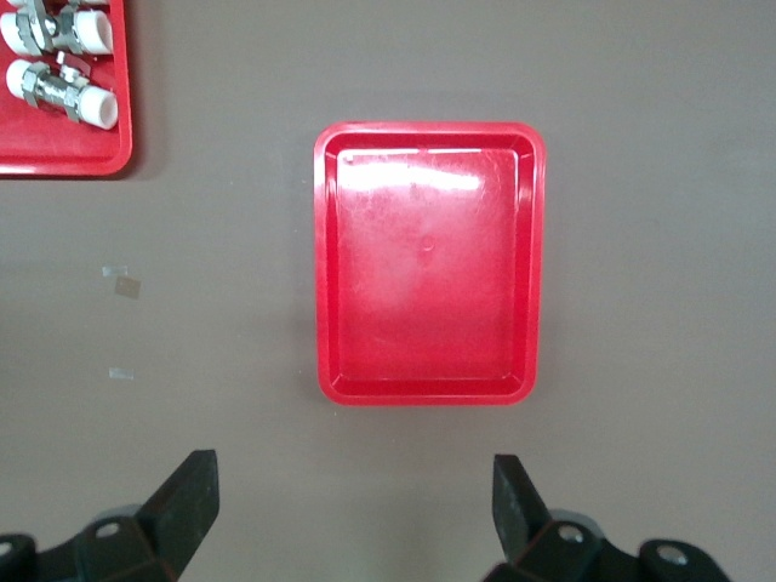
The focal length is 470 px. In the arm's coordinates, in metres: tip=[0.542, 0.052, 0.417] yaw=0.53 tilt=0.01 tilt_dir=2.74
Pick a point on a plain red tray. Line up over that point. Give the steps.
Plain red tray: pixel (429, 209)
Where the gripper would land: (381, 304)
Gap right in the picture ≈ 0.060 m
Gap up in the picture ≈ 0.116 m
Picture right, in the arm's axes = (cos(yaw), sin(yaw)) = (cos(0.53), sin(0.53)) = (0.863, 0.506)
Picture up, in the arm's axes = (-sin(yaw), cos(yaw)) = (-0.506, 0.863)
Move = gap right × picture right + gap up × picture up = 0.060 × (0.863, 0.506) + 0.116 × (-0.506, 0.863) = (-0.007, 0.130) m
Target = tip + move = (0.542, 0.052) + (-0.007, 0.130) = (0.535, 0.182) m
Distance to move = √((-0.007)² + 0.130²) = 0.130 m
Lined up before moving (within 0.02 m)? 0.130 ≥ 0.02, so no
